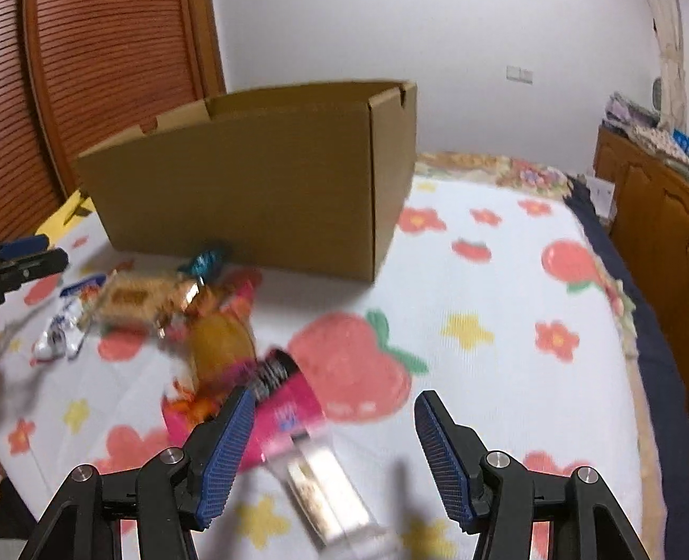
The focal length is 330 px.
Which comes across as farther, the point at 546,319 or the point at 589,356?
the point at 546,319

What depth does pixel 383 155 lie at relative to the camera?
198mm

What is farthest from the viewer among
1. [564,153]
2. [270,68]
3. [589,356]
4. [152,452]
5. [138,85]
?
[270,68]

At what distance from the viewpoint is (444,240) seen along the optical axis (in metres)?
0.274

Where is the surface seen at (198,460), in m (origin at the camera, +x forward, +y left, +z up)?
(0.070, 0.038, -0.047)

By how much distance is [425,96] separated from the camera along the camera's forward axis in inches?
69.26

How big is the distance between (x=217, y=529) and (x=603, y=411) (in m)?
0.214

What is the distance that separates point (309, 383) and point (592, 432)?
0.539ft

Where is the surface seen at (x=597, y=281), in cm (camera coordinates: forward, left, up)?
(21.8, -21.7, 0.4)

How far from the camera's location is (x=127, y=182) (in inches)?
9.20

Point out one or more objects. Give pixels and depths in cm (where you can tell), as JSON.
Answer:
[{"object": "pink packet", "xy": [285, 408], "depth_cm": 15.2}, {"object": "brown cardboard box", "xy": [264, 170], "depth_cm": 19.5}, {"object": "gold-orange packet", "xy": [221, 345], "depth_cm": 15.0}, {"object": "clear-wrapped bar", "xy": [333, 493]}, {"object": "slatted wooden door", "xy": [105, 64]}]

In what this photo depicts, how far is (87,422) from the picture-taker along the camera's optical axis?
0.143m

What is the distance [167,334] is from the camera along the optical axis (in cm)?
18.4

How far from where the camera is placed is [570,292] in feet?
0.696

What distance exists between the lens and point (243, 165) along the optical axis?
195mm

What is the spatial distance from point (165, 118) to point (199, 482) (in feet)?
1.412

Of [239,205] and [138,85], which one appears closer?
[239,205]

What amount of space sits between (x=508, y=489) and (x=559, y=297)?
0.198 m
